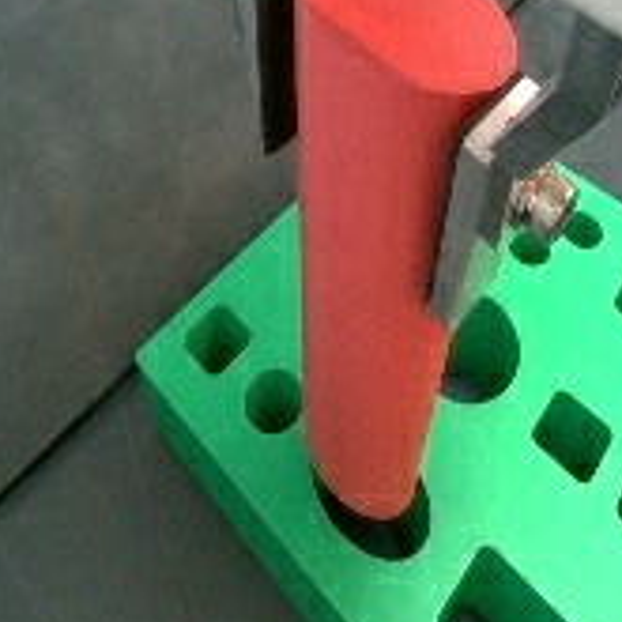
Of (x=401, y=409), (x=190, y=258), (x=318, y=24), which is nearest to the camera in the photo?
(x=318, y=24)

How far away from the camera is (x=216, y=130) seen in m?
0.381

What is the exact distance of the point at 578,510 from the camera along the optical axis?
23.5cm

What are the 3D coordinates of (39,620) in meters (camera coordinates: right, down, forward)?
(-0.125, 0.107, 0.274)

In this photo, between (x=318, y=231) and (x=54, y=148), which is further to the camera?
(x=54, y=148)

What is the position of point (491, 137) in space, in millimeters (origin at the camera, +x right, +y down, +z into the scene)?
(34, -24, 109)

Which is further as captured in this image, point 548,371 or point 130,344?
point 130,344

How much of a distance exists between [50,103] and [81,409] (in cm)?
14.6

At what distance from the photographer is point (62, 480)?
30.9 centimetres

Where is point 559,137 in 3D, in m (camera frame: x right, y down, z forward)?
(0.043, -0.023, 0.101)

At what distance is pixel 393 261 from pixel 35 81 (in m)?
0.314

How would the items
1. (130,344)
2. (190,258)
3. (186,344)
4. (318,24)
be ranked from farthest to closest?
(190,258), (130,344), (186,344), (318,24)

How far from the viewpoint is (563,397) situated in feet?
0.872

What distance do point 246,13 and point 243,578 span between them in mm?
205

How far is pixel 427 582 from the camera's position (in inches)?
8.82

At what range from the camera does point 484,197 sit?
4.39 inches

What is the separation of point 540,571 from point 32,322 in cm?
26.3

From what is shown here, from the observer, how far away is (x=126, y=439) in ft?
1.048

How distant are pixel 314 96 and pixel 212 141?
0.261m

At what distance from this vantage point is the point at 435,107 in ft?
0.374

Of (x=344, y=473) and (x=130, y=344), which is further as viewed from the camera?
(x=130, y=344)

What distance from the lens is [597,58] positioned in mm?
91

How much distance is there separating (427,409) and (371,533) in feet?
0.372
